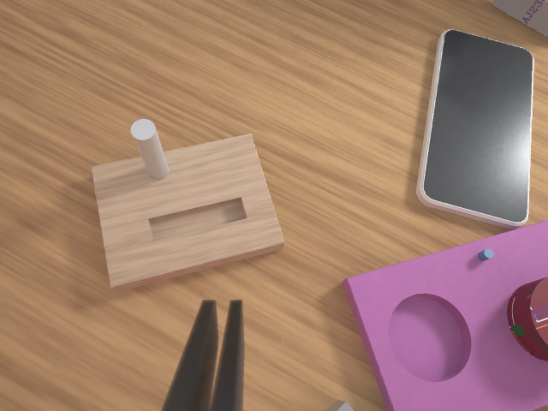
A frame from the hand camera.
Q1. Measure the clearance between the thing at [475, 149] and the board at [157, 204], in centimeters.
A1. 9.0 centimeters

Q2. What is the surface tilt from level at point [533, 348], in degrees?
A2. 90°

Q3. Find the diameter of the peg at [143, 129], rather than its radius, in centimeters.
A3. 1.2 centimeters

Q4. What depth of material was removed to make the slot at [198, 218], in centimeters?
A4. 0.7 centimeters

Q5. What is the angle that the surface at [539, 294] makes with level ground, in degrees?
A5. 0°

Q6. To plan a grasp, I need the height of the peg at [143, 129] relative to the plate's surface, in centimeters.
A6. 4.6 centimeters

